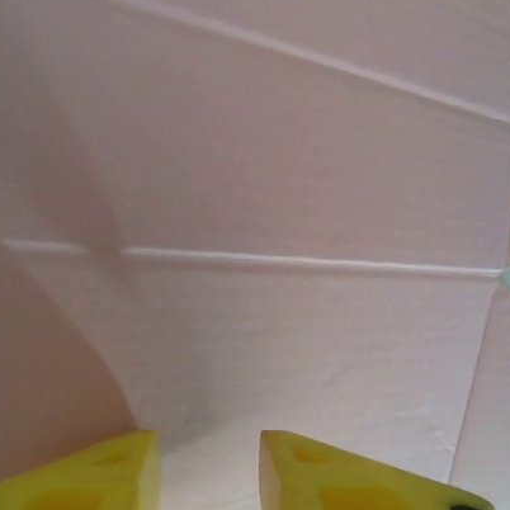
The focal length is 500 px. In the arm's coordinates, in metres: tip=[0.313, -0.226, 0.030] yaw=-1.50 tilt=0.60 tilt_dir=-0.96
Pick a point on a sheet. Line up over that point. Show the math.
Sheet: at (226, 192)
Spot straight below the gripper: (186, 438)
Gap right in the image ~ 0.008 m
Gap up in the image ~ 0.050 m
Image right, in the arm's axes = (cos(yaw), sin(yaw)) = (cos(-1.50), sin(-1.50)) = (0.071, -0.997)
Image up, in the arm's axes = (-sin(yaw), cos(yaw)) = (0.997, 0.071)
Move = gap right * image right + gap up * image up = 0.008 * (0.071, -0.997) + 0.050 * (0.997, 0.071) = (0.050, -0.004) m
Goal = tip + move = (0.313, -0.226) + (0.050, -0.004) = (0.363, -0.230) m
Length of the move = sqrt(0.050**2 + (-0.004)**2) = 0.050 m
Lined up before moving (within 0.02 m)? 0.050 >= 0.02, so no
